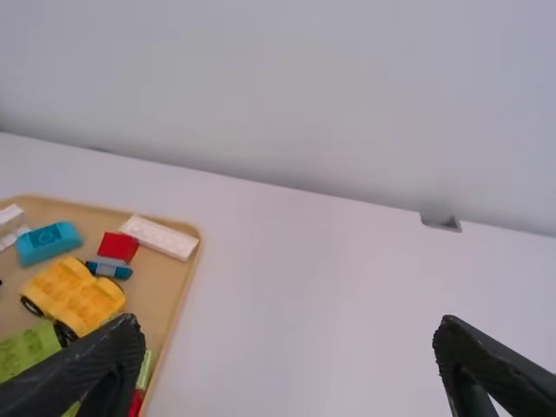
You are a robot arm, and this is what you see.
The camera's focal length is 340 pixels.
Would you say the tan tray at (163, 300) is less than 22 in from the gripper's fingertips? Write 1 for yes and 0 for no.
1

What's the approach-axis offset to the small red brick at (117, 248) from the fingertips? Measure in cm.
26.0 cm.

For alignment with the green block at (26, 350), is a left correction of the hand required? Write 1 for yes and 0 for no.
1

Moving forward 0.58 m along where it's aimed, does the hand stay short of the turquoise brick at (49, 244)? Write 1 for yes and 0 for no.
0

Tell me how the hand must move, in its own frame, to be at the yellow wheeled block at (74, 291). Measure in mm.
217 mm left, 153 mm down, 204 mm forward.

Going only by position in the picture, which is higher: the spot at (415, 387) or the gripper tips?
The gripper tips.

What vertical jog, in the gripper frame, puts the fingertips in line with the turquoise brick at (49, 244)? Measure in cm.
12.8 cm down.

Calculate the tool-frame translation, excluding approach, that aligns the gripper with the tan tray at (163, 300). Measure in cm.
13.7 cm left, 18.2 cm down.

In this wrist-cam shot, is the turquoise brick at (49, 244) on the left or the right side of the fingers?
Left.

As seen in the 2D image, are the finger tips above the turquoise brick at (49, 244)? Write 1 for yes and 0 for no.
0.

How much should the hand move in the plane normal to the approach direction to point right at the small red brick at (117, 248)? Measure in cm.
19.4 cm left, 13.6 cm down.

